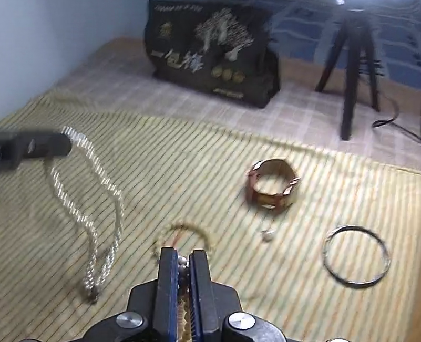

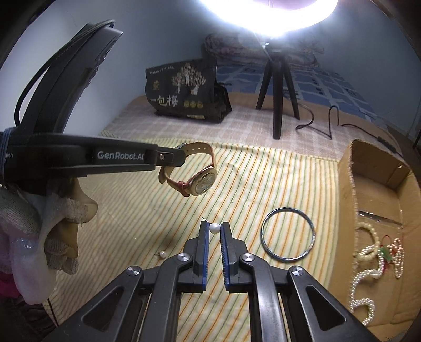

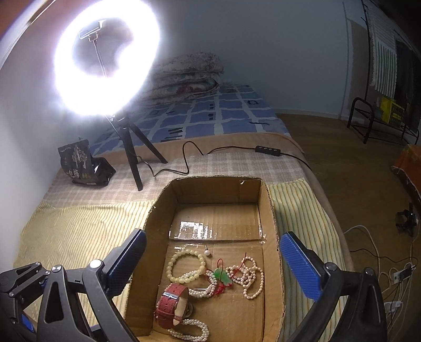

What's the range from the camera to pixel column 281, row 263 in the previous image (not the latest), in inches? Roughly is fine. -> 6 in
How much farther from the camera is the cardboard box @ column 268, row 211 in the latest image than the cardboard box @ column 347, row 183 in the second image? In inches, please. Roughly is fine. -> 3 in
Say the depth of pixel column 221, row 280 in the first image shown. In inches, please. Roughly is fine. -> 11 in
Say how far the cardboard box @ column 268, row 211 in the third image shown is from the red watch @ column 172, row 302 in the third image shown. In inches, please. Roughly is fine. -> 7 in
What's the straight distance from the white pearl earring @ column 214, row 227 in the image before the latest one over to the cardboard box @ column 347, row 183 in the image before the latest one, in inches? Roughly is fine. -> 6 in
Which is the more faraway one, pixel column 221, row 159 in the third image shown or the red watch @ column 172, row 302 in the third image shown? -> pixel column 221, row 159 in the third image shown
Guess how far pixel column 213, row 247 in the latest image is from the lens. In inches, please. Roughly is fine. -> 10 in
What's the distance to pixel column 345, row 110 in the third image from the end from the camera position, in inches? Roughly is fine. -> 17 in
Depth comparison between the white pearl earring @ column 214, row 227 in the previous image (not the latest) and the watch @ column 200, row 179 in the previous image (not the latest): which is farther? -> the watch
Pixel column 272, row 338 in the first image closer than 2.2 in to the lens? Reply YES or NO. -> NO
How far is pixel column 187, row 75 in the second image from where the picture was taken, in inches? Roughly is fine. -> 12 in
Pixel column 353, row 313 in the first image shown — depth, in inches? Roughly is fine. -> 10 in
